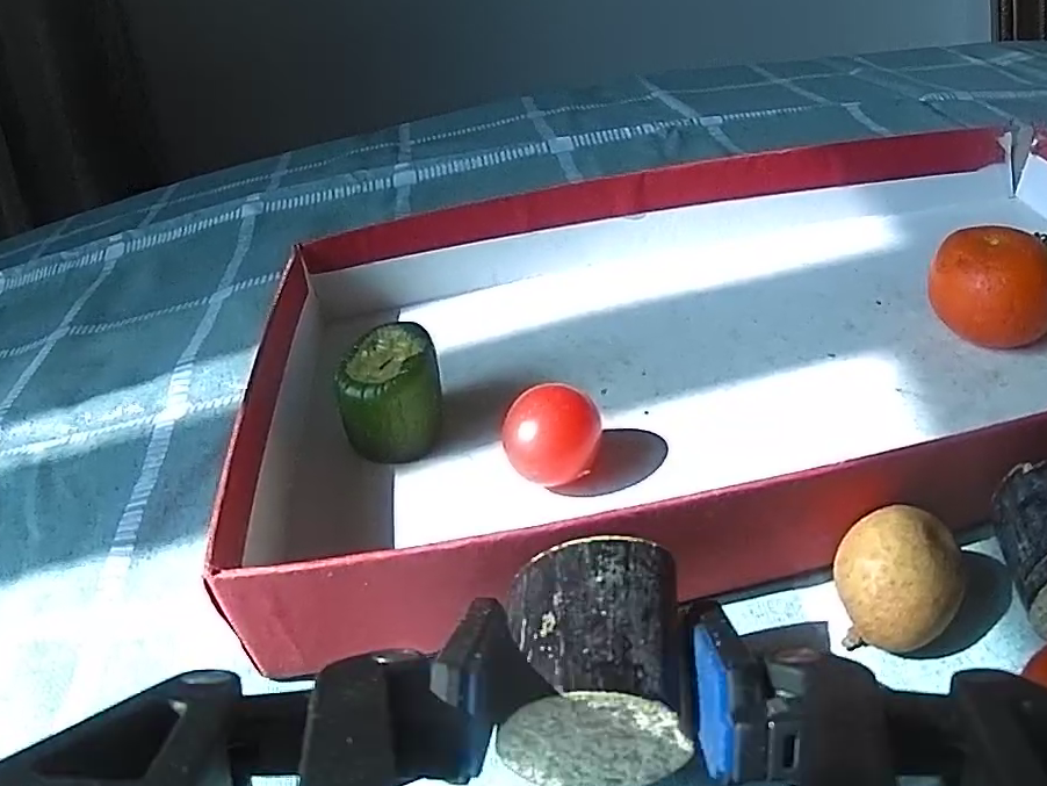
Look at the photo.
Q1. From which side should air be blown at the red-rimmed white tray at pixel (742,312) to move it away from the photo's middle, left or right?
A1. left

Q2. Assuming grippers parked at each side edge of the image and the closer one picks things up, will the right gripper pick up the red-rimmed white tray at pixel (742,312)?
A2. yes

